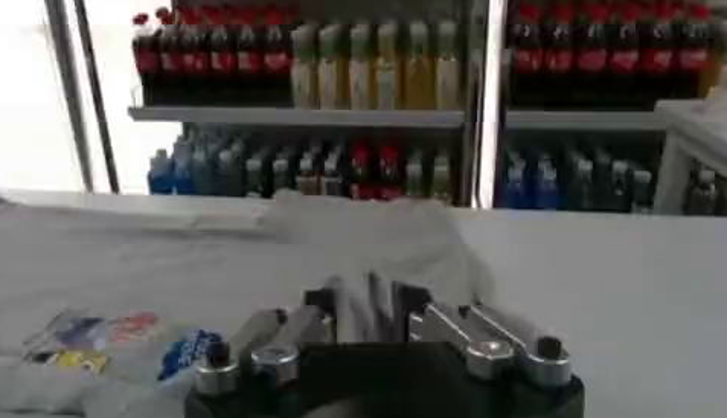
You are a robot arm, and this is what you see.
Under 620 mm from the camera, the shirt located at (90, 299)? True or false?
True.

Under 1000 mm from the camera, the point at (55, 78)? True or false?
False.

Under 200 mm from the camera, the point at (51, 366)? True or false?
False.

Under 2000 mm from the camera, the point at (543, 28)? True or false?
True.

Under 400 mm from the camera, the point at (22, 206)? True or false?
False.

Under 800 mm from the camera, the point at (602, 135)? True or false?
False.

